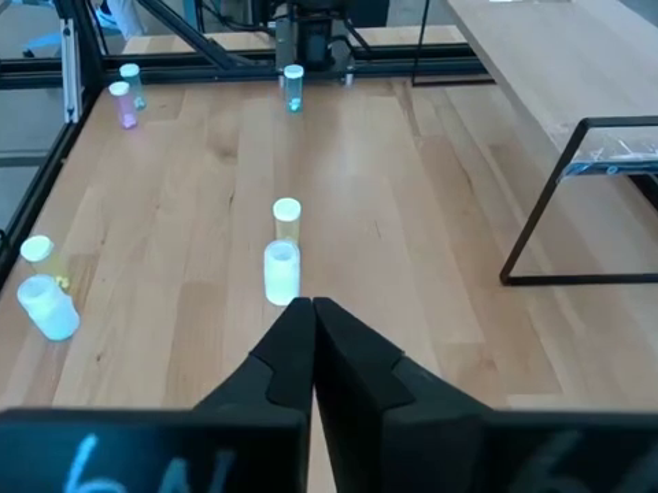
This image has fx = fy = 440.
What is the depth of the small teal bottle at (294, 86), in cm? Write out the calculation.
Physical size: about 6.6 cm
Edges: (294, 65), (294, 111)
Size in pixels = 111 - 65 = 46 px
Depth = focal length * physical size / size in pixels = 440 * 6.6 / 46 = 63.1 cm
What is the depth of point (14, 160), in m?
2.062
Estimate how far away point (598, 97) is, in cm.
38.3
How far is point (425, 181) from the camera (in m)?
0.540
